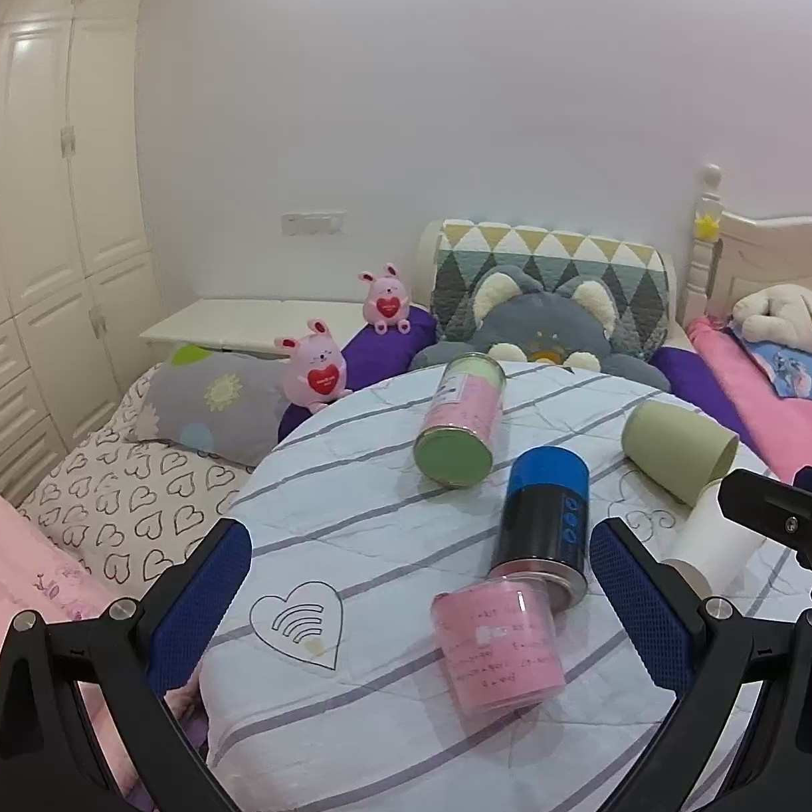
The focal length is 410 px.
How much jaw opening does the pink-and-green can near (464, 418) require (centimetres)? Something like 5.9 centimetres.
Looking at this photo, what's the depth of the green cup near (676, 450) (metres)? 0.305 metres from the camera.
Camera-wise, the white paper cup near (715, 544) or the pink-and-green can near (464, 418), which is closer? The white paper cup is closer to the camera.
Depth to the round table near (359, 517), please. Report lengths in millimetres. 315 millimetres.
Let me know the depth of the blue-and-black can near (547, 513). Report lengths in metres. Maybe 0.243 metres.
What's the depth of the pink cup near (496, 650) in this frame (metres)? It's roughly 0.173 metres from the lens.
